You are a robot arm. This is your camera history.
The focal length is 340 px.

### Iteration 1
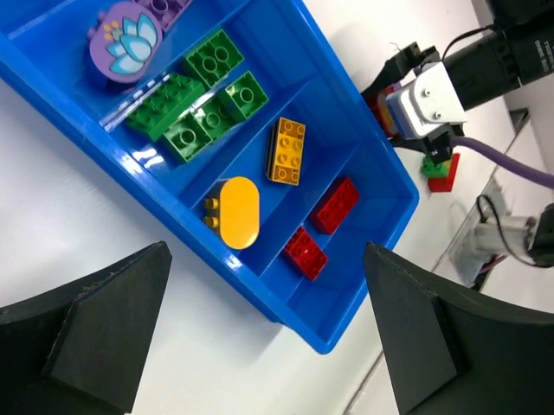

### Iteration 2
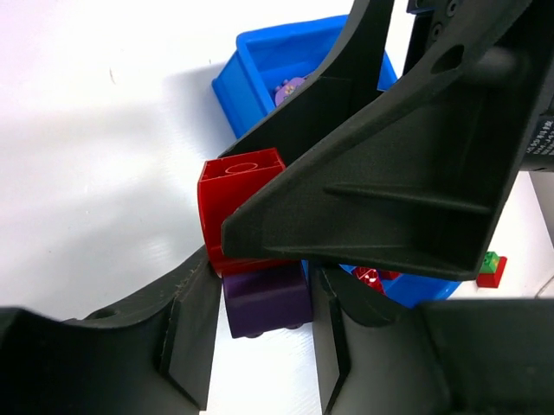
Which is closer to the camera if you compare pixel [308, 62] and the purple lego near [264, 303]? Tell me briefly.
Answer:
Closer: the purple lego near [264, 303]
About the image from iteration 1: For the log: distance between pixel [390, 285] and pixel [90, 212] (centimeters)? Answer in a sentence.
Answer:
I'd say 23.9 cm.
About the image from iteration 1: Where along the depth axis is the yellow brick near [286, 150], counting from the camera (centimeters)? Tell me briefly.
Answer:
Estimated at 33.9 cm.
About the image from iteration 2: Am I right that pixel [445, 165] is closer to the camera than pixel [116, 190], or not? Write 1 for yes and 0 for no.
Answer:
1
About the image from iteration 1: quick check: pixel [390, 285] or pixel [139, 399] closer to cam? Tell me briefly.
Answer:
Pixel [390, 285], by the look of it.
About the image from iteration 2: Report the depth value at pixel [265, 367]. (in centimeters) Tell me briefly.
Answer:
Approximately 35.7 cm.
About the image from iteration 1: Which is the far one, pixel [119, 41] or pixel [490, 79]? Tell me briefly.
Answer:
Pixel [490, 79], I'd say.
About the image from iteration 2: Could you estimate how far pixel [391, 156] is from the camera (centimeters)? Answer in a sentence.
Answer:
I'd estimate 10.1 cm.
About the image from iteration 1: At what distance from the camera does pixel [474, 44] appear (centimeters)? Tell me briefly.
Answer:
Roughly 29.3 cm.
